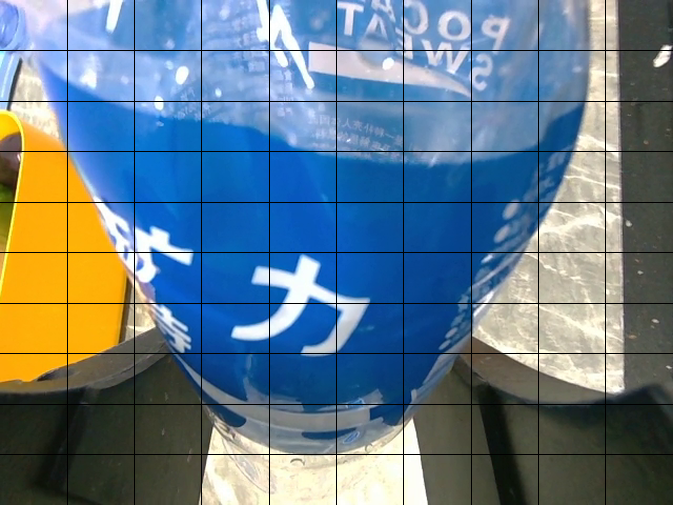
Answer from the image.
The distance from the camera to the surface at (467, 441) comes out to 8 cm.
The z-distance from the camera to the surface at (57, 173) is 33 cm.
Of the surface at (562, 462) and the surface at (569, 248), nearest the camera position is the surface at (562, 462).
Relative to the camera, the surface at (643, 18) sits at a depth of 26 cm.
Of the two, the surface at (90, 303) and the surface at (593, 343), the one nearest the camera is the surface at (593, 343).
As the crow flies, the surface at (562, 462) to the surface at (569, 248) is 23 cm.
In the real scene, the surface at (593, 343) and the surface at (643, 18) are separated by 21 cm, point to point.
